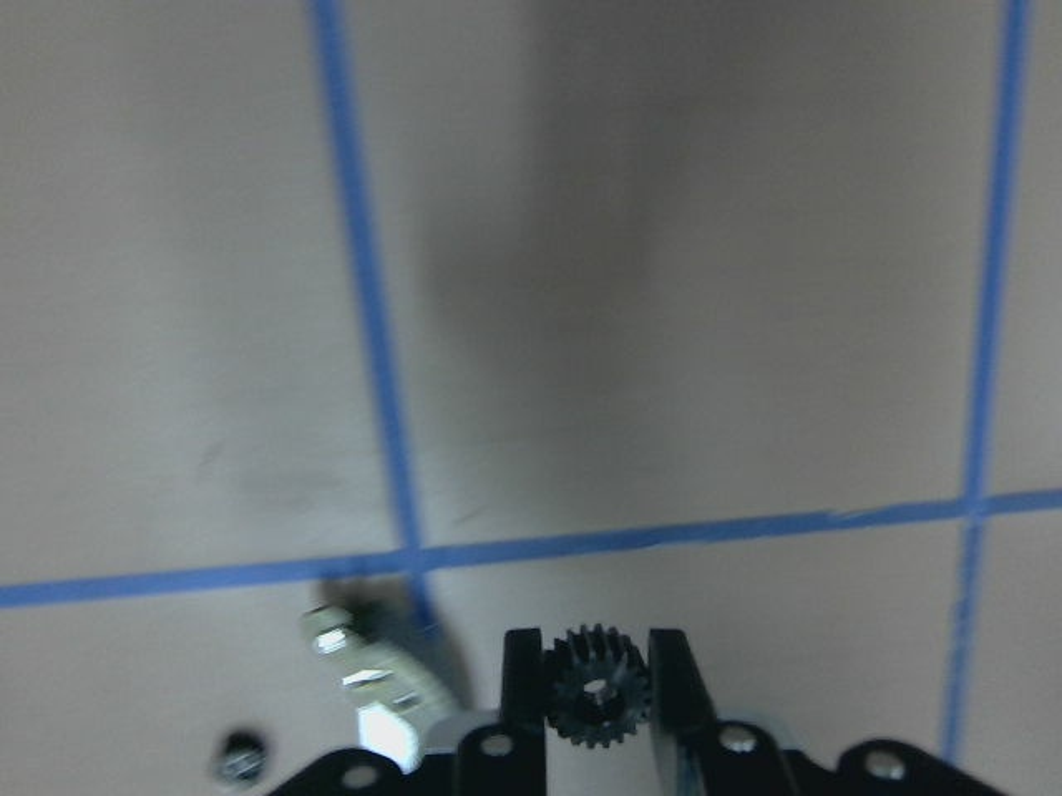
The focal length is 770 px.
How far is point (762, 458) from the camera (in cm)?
31.4
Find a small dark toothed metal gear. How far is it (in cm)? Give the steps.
Position in the image: (599, 692)
Opposite edges: (596, 626), (600, 743)
Apparent span = sqrt((600 - 596)**2 + (743 - 626)**2) = 117 px
Real span ~ 2.2 cm
Depth = focal length * real span / apparent span = 770 * 2.2 / 117 = 14.5 cm
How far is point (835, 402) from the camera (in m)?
0.310
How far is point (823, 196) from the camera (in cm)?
28.5
